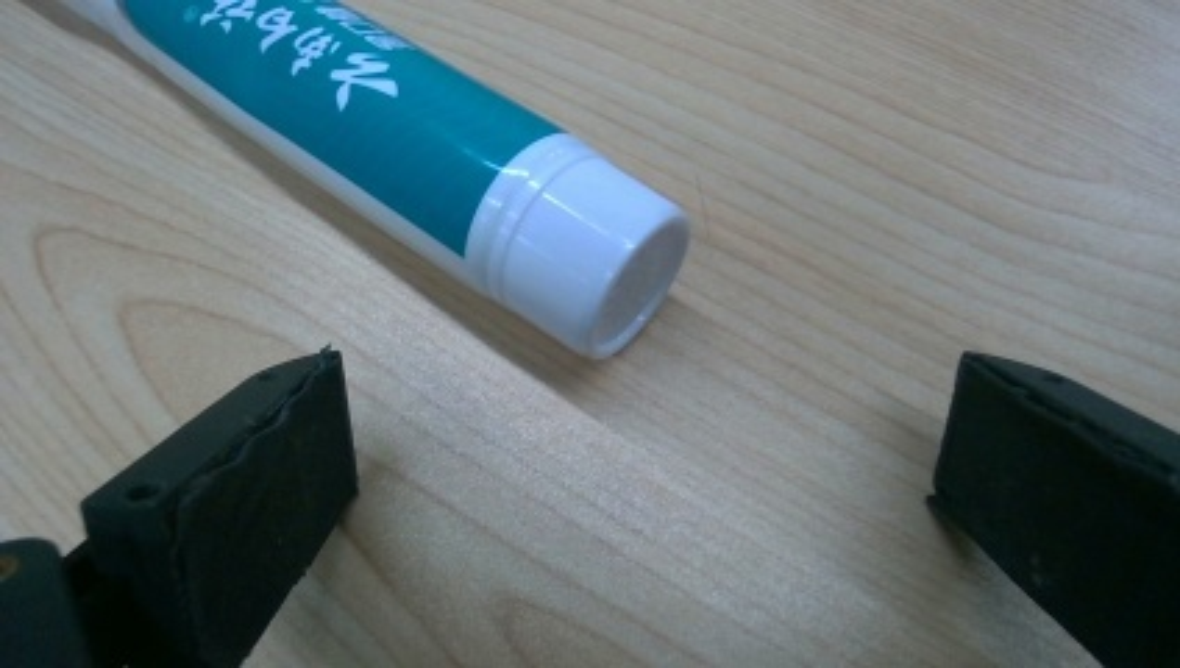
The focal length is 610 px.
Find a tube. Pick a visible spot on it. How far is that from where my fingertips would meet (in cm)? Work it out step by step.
Where the fingertips would meet: pixel (636, 369), depth ≈ 11.2 cm
Tube: pixel (468, 176), depth ≈ 9.2 cm
Ahead = object depth − fingertip depth = 9.2 − 11.2 = -2.0 cm
Right of the fingertips ≈ -2.7 cm
Down from the fingertips ≈ -3.0 cm
Total distance = √(ahead² + right² + down²) = √((-2.0)² + (-2.7)² + (-3.0)²) = 4.5 cm
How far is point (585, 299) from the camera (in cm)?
9.0
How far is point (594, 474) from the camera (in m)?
0.10
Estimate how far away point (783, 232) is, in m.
0.12
